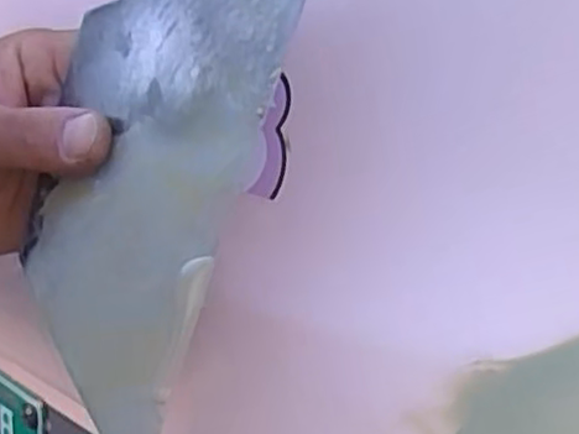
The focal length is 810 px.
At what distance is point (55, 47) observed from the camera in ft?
1.04

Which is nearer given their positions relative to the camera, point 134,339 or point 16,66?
point 134,339

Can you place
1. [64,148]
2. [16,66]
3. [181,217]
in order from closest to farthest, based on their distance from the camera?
[181,217] → [64,148] → [16,66]

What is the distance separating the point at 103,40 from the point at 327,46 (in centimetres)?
8.2

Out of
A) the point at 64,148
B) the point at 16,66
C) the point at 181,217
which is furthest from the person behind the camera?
the point at 16,66

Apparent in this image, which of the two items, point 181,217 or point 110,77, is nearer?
point 181,217

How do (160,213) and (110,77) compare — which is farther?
(110,77)

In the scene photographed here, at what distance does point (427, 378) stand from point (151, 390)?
89 millimetres

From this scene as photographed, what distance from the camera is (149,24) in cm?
28.1

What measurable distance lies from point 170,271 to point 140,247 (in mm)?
18

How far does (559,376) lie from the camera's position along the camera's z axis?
0.24 meters

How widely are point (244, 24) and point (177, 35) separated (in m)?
0.03

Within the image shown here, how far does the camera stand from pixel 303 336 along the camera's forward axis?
11.26 inches

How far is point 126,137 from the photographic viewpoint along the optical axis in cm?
28.4

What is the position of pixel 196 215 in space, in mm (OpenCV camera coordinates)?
(-29, 0, 253)

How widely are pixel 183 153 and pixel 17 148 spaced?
6.7 centimetres

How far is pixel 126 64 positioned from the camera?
28.8 cm

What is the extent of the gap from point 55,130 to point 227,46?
75 mm

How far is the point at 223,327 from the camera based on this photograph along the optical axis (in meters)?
0.31

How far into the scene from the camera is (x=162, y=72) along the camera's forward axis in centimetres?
27.3

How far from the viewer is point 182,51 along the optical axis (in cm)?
26.7

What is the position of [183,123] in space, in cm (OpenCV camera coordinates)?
(-3.4, -3.0, 26.3)

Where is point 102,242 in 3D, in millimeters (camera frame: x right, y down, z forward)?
(-65, 9, 284)
